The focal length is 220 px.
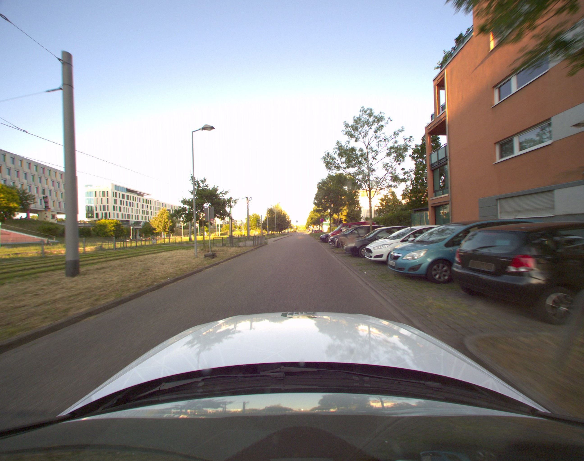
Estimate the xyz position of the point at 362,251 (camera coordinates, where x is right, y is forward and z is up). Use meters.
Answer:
(3.30, 10.84, -1.12)

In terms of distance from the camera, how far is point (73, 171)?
24.6ft

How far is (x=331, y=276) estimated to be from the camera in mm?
6972

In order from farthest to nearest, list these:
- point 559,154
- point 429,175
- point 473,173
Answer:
point 429,175 → point 473,173 → point 559,154

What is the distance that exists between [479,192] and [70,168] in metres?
18.4

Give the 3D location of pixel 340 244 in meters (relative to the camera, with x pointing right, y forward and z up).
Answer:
(2.83, 13.87, -0.94)

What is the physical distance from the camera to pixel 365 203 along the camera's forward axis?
78944 mm

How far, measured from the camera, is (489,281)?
12.3 ft

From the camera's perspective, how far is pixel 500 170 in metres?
10.7

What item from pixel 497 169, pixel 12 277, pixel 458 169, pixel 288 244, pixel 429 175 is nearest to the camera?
pixel 12 277

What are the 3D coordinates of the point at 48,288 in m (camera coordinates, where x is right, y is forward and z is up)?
(-6.62, 5.83, -1.56)

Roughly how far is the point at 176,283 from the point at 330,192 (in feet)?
76.0

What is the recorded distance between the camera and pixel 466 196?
42.9 ft

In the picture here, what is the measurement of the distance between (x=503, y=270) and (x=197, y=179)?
15258 millimetres

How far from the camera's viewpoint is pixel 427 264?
570cm

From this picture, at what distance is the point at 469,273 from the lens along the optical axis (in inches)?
161

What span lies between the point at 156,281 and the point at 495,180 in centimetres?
1560

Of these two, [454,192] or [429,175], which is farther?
[429,175]

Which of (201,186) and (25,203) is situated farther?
(25,203)

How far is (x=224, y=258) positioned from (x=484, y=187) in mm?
14469

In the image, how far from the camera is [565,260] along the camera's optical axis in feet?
10.7

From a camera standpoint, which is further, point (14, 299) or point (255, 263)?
point (255, 263)

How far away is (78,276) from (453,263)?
11.2m
